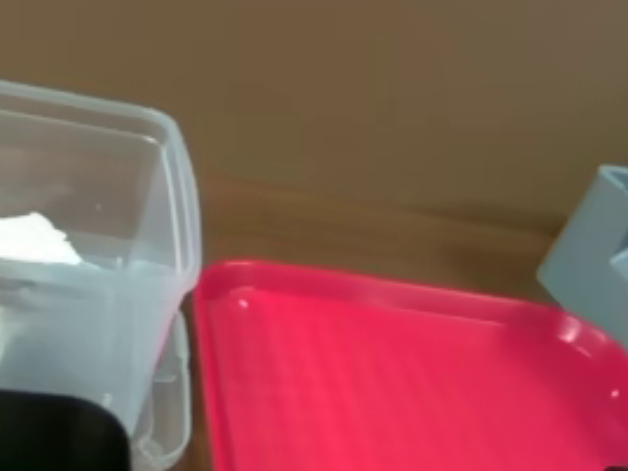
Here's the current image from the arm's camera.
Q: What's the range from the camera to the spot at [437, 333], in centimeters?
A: 51 centimeters.
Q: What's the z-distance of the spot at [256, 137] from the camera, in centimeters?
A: 63 centimeters.
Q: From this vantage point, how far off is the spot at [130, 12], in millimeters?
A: 554 millimeters.
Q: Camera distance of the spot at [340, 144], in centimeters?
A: 65 centimeters.
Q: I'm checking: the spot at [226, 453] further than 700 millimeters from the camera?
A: No.
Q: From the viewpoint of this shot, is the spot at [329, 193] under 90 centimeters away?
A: Yes.
